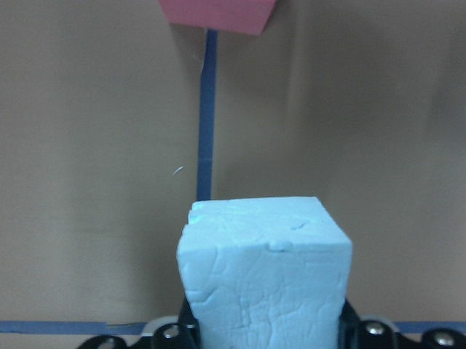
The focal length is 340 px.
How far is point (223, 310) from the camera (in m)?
0.119
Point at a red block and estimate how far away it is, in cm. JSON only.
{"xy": [219, 12], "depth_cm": 19.4}
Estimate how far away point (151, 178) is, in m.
0.225
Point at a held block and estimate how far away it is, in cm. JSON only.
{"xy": [266, 279], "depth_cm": 11.7}
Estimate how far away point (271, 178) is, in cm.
23.0
